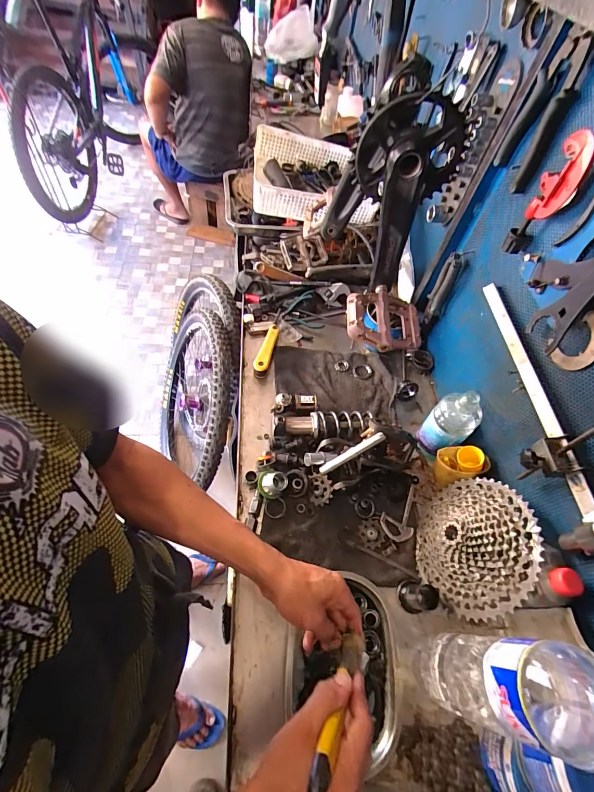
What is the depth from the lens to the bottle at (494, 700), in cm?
38.6
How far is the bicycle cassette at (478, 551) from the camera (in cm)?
52.1
